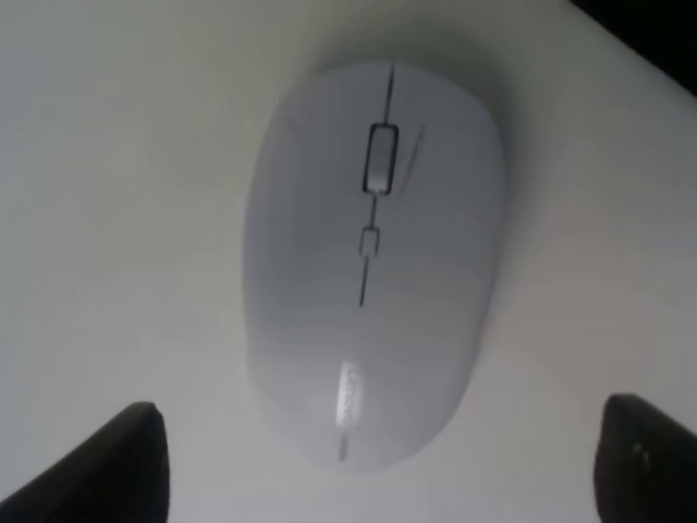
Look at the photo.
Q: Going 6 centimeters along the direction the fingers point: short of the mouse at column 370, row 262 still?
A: no
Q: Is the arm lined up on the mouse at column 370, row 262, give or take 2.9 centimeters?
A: yes
